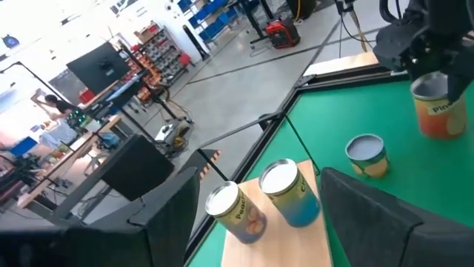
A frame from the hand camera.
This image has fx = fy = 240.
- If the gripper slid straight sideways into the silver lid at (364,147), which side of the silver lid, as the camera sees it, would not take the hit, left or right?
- Right.
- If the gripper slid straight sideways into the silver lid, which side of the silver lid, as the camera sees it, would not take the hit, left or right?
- Right.
